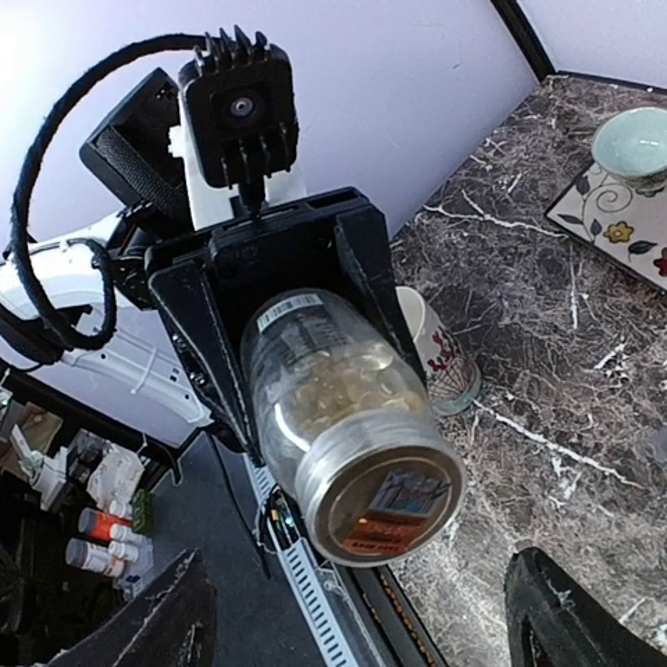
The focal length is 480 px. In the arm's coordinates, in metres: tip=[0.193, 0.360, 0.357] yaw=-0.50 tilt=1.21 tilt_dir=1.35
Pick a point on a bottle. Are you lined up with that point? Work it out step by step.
Bottle: at (352, 443)
Going straight down, the gripper lands at: (612, 607)
Offset right in the image: about 0.007 m (measured in the arm's xy plane; from this camera angle, the point appears left of the landing spot)
Offset up in the image: about 0.025 m
Image right, in the arm's axes = (cos(yaw), sin(yaw)) = (cos(-0.50), sin(-0.50)) = (0.878, -0.479)
Image up, in the arm's axes = (-sin(yaw), cos(yaw)) = (0.479, 0.878)
Move = offset right * image right + offset up * image up = 0.007 * (0.878, -0.479) + 0.025 * (0.479, 0.878) = (0.018, 0.019) m
Goal = tip + move = (0.193, 0.360) + (0.018, 0.019) = (0.211, 0.379) m
Distance to move = sqrt(0.018^2 + 0.019^2) = 0.026 m
Lined up (within 0.02 m)? 0.026 >= 0.02, so no
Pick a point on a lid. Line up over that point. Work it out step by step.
Lid: at (380, 480)
Going straight down, the gripper lands at: (612, 607)
Offset right in the image: about 0.009 m (measured in the arm's xy plane; from this camera angle, the point appears left of the landing spot)
Offset up in the image: about 0.019 m
Image right, in the arm's axes = (cos(yaw), sin(yaw)) = (cos(-0.50), sin(-0.50)) = (0.878, -0.479)
Image up, in the arm's axes = (-sin(yaw), cos(yaw)) = (0.479, 0.878)
Move = offset right * image right + offset up * image up = 0.009 * (0.878, -0.479) + 0.019 * (0.479, 0.878) = (0.017, 0.012) m
Goal = tip + move = (0.193, 0.360) + (0.017, 0.012) = (0.210, 0.372) m
Distance to move = sqrt(0.017^2 + 0.012^2) = 0.021 m
Already lined up (within 0.02 m)? 0.021 >= 0.02, so no
